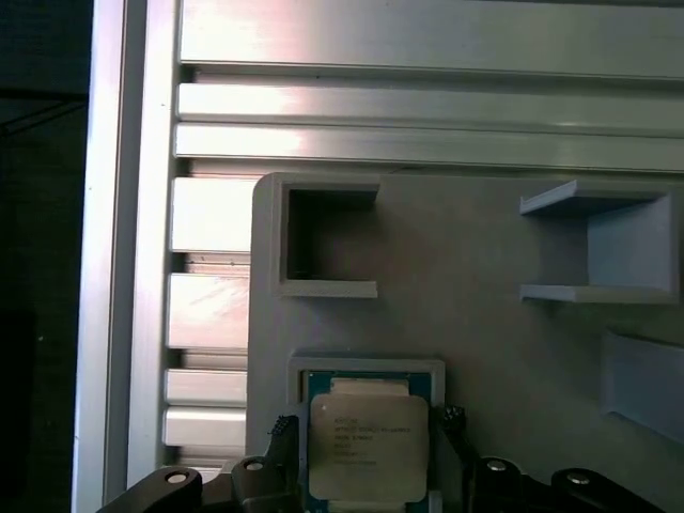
Camera-to-spot at (482, 235) range?
A: 0.169 meters
B: 0.067 meters
C: 0.107 meters
D: 0.269 meters
=> A
Camera-to-cpu at (367, 442) range?
A: 0.093 meters
B: 0.151 meters
=> B
Camera-to-spot at (360, 160) range?
A: 0.045 meters
B: 0.089 meters
C: 0.178 meters
=> C
Camera-to-spot at (79, 98) range?
A: 1.963 meters
B: 0.915 meters
=> B
Camera-to-spot at (518, 189) range?
A: 0.022 meters
B: 0.170 meters
C: 0.087 meters
D: 0.044 meters
=> B
Camera-to-spot at (65, 243) range?
A: 2.212 meters
B: 1.025 meters
=> B
